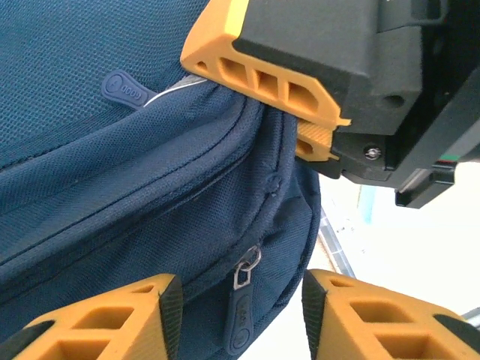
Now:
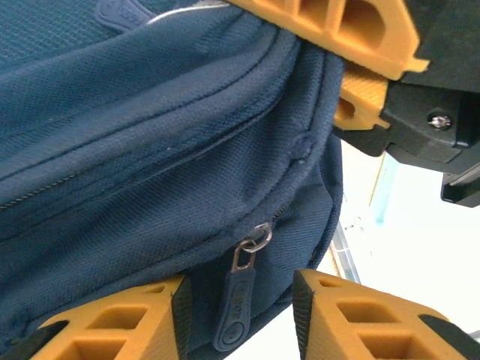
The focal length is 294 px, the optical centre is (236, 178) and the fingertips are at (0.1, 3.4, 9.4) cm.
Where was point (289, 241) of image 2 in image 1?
[278, 252]
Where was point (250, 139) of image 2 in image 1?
[234, 179]
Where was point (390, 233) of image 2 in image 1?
[378, 231]
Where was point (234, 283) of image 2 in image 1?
[237, 298]
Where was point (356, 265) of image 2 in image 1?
[351, 265]
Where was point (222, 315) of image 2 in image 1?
[230, 325]
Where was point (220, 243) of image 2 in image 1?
[221, 268]
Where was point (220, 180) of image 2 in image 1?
[214, 215]
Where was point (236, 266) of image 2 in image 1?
[237, 284]
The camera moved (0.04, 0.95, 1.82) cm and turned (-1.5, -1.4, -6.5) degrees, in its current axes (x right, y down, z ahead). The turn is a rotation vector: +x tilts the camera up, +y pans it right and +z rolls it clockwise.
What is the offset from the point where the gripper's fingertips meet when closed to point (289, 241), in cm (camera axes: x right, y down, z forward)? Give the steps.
Same point in image 1: (278, 252)
Lens distortion: too large to triangulate
Depth by eye ≈ 10.4 cm
Right of the camera = (x − centre x) × depth ÷ focal length = (289 − 236) × 10.4 ÷ 294 = 1.9 cm
Down from the camera = (y − centre y) × depth ÷ focal length = (241 − 178) × 10.4 ÷ 294 = 2.2 cm
From the fingertips = (right, down, depth) − fingertips = (1.9, 2.2, 10.4) − (0.1, 3.4, 9.4) = (1.8, -1.2, 1.0) cm
If I closed now, would that point be between the fingertips? maybe
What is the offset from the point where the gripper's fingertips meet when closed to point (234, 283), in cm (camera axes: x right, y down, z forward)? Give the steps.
Same point in image 1: (237, 298)
Lens distortion: small
Corrected for the turn = (237, 298) rotated by (1.5, 1.4, 6.5) degrees = (231, 289)
Disparity in y = 289 − 283 = 6 px, too small to triangulate
Depth by eye ≈ 8.9 cm
Right of the camera = (x − centre x) × depth ÷ focal length = (234 − 236) × 8.9 ÷ 294 = -0.1 cm
Down from the camera = (y − centre y) × depth ÷ focal length = (283 − 178) × 8.9 ÷ 294 = 3.2 cm
From the fingertips = (right, down, depth) − fingertips = (-0.1, 3.2, 8.9) − (0.1, 3.4, 9.4) = (-0.2, -0.2, -0.5) cm
If I closed now, would that point be between the fingertips? yes
